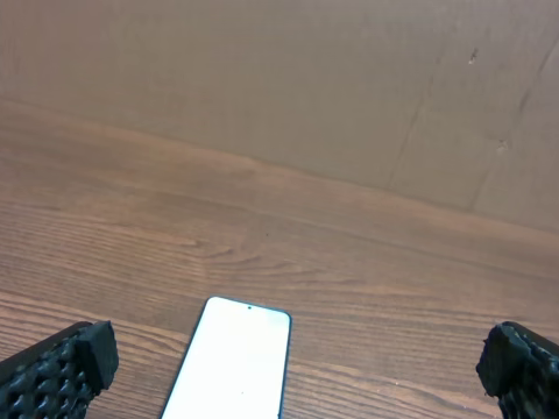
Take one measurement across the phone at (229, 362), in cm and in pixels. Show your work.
Real size ≈ 7.3 cm
Opposite edges: (186, 357), (285, 369)
Apparent size = √((285 - 186)² + (369 - 357)²) = 100 px
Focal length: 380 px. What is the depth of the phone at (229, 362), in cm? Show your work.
Depth = focal length · real size / apparent size = 380 · 7.3 / 100 = 27.7 cm
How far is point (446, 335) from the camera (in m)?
0.362
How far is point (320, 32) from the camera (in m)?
0.527
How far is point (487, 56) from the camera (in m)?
0.527
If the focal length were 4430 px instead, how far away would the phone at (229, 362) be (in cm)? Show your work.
Depth = focal length · real size / apparent size = 4430 · 7.3 / 100 = 323.4 cm
